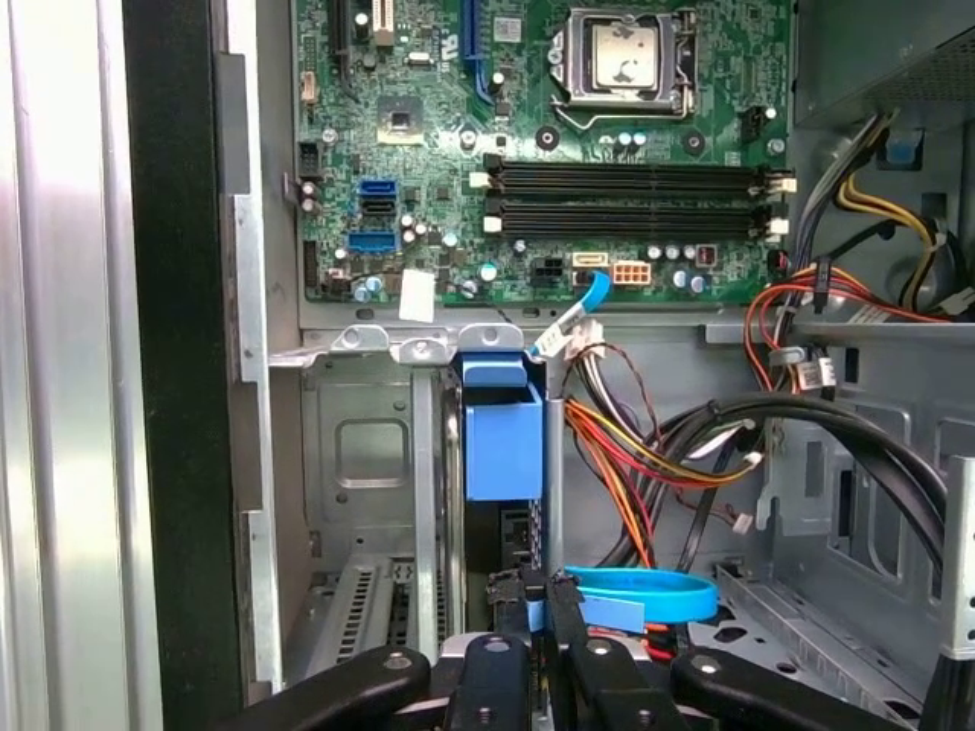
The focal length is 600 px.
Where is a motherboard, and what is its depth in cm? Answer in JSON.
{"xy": [506, 148], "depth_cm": 29.8}
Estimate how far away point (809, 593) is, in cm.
30.3
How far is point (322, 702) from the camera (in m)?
0.10
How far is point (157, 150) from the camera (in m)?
0.14
